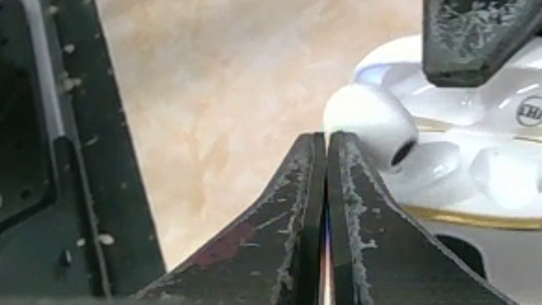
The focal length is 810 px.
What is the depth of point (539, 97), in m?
0.154
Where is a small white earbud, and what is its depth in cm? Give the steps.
Location: (364, 112)
Endpoints: (331, 95), (412, 146)
Apparent span = √((412 − 331)² + (146 − 95)²) = 96 px
Real span ≈ 1.8 cm
Depth = focal length × real span / apparent span = 810 × 1.8 / 96 = 15.2 cm
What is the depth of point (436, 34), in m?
0.154
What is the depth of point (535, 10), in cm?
15.0
